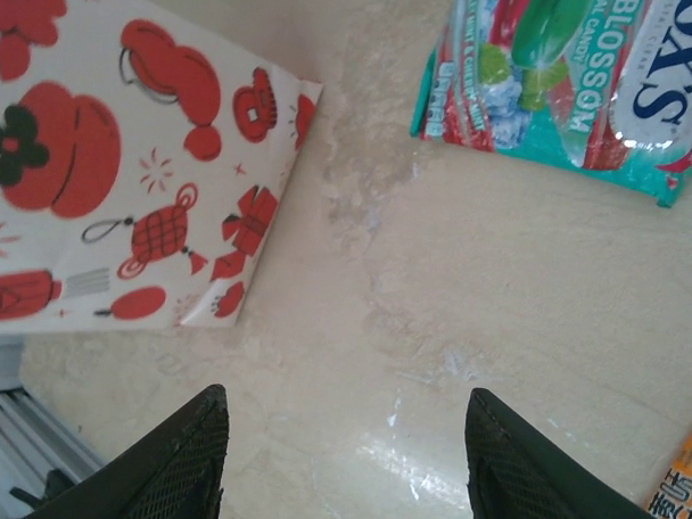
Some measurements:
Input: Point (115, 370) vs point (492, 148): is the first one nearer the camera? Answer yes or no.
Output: no
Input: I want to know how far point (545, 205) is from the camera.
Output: 24.3 cm
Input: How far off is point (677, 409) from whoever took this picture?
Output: 20.4 cm
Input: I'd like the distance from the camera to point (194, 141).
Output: 24.4 cm
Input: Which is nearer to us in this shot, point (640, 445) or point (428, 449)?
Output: point (640, 445)
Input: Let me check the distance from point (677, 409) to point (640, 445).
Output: 2.4 cm
